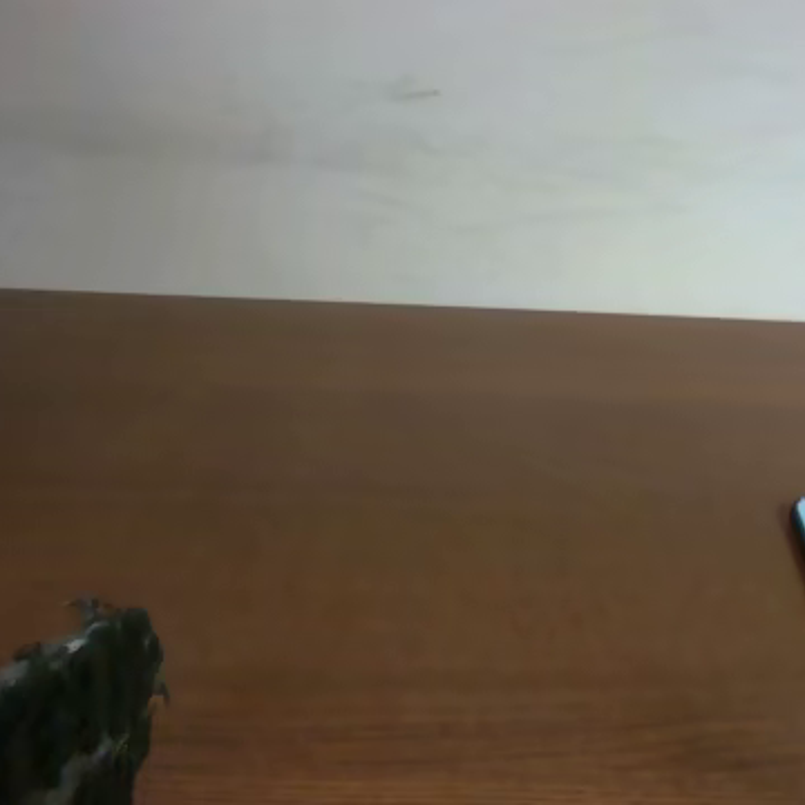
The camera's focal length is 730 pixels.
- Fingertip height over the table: 17 centimetres.
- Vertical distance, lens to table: 25 centimetres.
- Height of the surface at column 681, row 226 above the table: 8 centimetres.
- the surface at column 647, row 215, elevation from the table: 9 centimetres.
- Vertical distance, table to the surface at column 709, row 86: 19 centimetres.
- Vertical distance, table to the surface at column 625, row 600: 0 centimetres.
